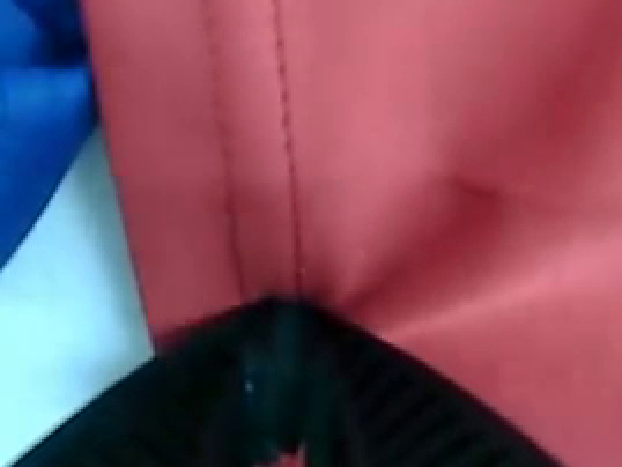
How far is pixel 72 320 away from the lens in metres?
0.124

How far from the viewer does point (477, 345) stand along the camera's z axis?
0.407ft

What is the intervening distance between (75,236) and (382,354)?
37mm

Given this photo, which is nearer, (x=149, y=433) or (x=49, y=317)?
(x=149, y=433)

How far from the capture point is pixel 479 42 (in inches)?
4.15

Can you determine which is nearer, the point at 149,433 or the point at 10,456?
the point at 149,433

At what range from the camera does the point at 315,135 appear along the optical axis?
109 mm

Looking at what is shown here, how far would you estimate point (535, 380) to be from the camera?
0.127 metres

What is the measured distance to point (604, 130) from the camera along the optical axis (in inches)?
4.36

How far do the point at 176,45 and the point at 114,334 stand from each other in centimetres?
3.9

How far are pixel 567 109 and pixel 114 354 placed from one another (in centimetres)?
6.0

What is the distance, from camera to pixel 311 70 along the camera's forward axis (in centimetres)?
10.5

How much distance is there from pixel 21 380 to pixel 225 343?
0.029m

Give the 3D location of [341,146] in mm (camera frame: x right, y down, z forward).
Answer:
(3, -9, 110)

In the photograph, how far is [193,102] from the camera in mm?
106

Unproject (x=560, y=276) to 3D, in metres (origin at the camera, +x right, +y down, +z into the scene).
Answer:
(0.029, 0.005, 0.119)

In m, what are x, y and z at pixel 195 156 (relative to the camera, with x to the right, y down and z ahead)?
(-0.012, -0.008, 0.110)

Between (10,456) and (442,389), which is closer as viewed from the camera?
(442,389)

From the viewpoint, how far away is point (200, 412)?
0.105 m

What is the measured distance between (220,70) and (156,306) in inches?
1.22

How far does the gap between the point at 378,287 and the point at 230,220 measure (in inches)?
0.75
